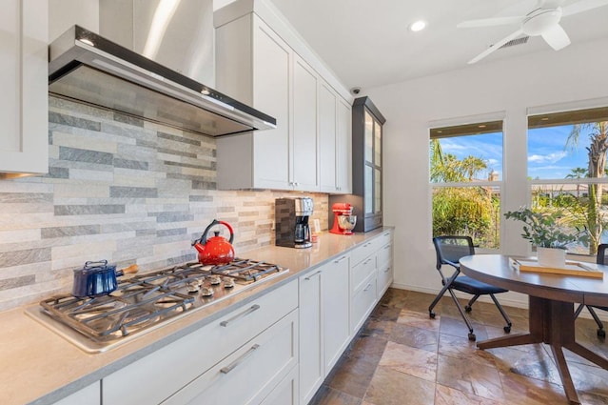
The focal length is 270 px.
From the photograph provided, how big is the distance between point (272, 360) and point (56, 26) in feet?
5.40

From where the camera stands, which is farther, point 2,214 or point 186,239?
point 186,239

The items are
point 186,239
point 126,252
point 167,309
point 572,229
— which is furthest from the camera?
point 572,229

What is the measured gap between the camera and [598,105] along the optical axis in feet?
9.29

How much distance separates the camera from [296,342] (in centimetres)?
142

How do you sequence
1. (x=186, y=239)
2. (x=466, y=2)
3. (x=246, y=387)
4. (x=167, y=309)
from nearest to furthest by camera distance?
(x=167, y=309)
(x=246, y=387)
(x=186, y=239)
(x=466, y=2)

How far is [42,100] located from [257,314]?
103 cm

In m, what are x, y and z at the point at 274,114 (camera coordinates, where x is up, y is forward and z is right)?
(0.59, 1.81, -0.20)

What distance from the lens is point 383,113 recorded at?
12.7 feet

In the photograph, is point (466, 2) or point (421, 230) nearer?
point (466, 2)

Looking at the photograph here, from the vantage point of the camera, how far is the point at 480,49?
2939 mm

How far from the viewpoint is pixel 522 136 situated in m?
3.11

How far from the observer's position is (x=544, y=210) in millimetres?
3032

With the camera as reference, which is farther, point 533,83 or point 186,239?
point 533,83

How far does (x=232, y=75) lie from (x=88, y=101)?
79cm

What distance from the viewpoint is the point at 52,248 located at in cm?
107

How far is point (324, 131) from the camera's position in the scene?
255 centimetres

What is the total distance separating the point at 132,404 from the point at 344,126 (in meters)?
2.86

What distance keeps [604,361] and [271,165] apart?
8.68 ft

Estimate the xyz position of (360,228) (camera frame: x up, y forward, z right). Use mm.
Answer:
(-297, 3092, 647)

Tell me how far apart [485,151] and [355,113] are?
1718mm

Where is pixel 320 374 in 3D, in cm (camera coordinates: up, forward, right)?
(-107, 167, 10)

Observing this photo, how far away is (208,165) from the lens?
1739 mm
